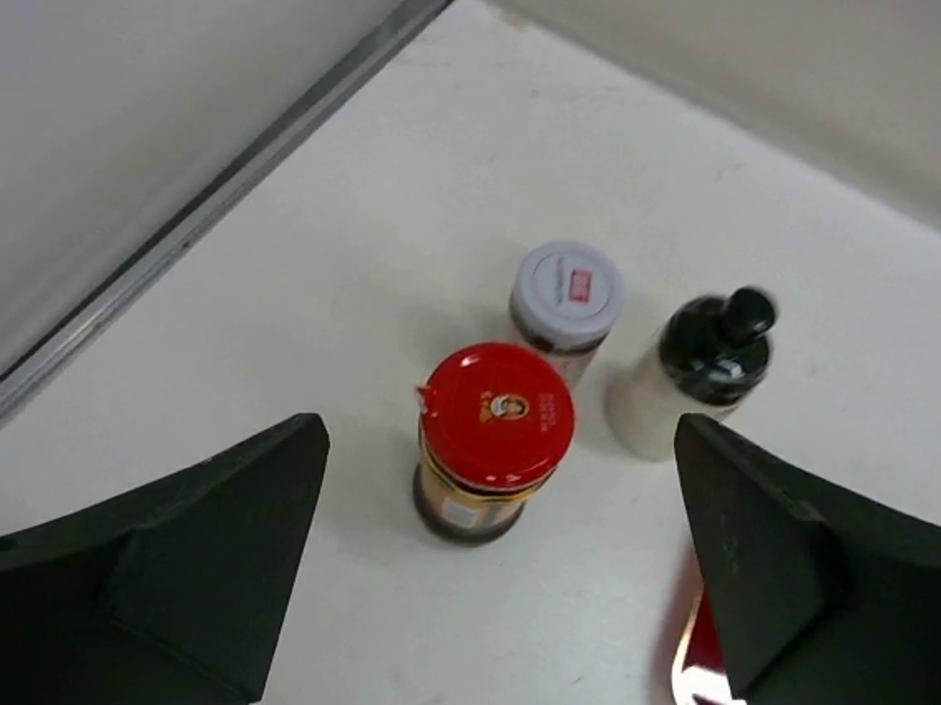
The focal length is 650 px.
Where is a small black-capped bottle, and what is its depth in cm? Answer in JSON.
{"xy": [706, 360], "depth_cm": 33.1}
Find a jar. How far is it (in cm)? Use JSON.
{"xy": [495, 405], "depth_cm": 26.8}
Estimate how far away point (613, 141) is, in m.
0.552
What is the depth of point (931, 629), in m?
0.057
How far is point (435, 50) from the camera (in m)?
0.567
